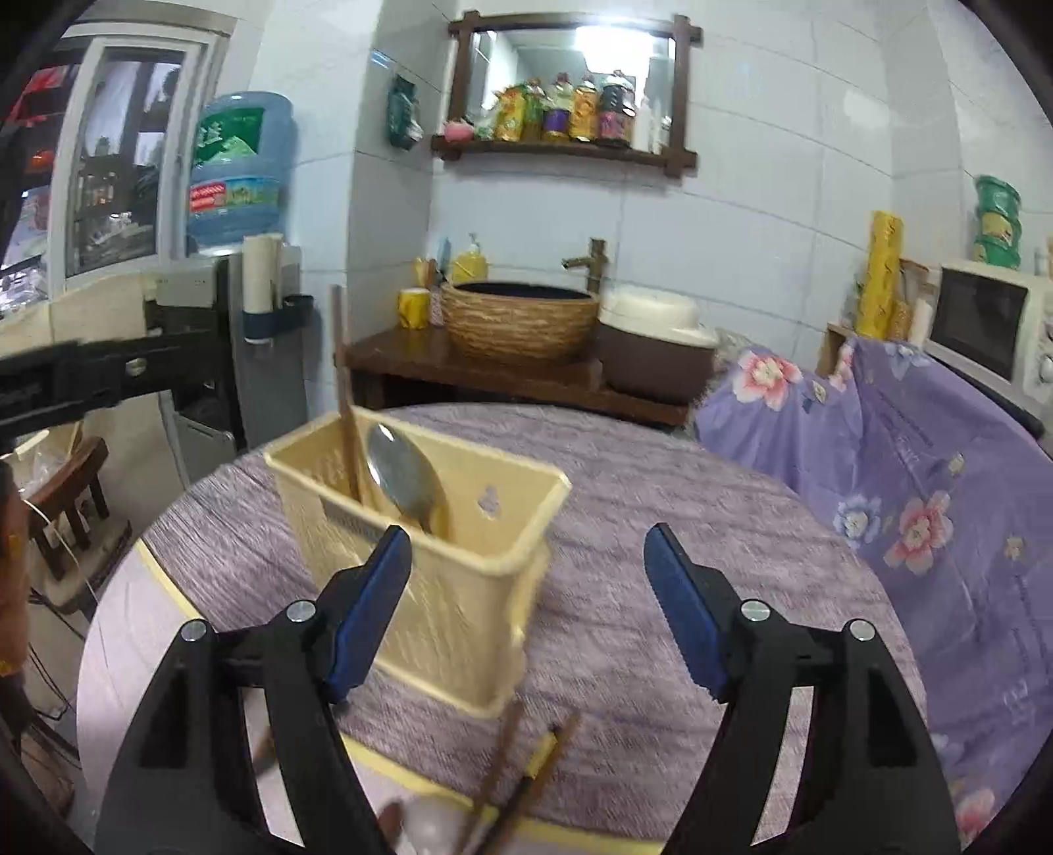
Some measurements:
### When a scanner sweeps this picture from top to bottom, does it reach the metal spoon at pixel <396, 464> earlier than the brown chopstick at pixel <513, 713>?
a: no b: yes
b

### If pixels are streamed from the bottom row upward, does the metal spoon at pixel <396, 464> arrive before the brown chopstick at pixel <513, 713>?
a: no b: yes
a

